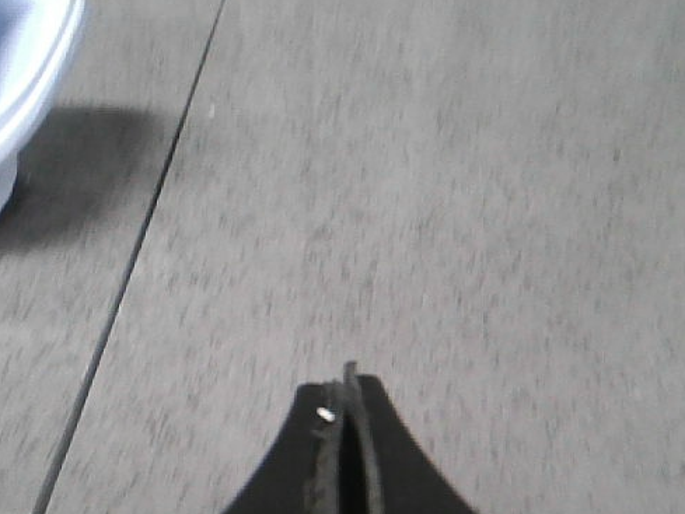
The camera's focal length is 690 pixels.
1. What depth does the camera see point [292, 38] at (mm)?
About 441 mm
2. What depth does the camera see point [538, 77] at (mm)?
About 422 mm
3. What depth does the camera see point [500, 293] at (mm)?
About 314 mm
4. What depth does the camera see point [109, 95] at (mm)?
About 396 mm
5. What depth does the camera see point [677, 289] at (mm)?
About 319 mm
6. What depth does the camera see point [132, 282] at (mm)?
About 310 mm
